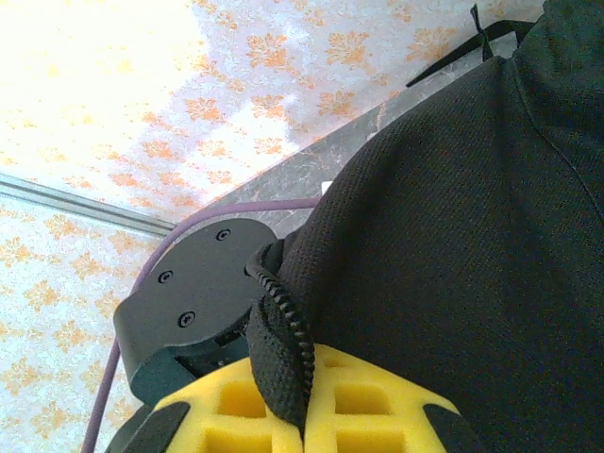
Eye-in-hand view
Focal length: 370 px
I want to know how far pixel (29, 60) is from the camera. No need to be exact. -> ~44 cm.
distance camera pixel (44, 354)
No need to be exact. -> ~67 cm.
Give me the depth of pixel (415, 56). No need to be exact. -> ~44 cm.
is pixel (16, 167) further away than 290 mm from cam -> Yes.
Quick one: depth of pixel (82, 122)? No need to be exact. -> ~55 cm.
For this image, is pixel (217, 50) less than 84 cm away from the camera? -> Yes.
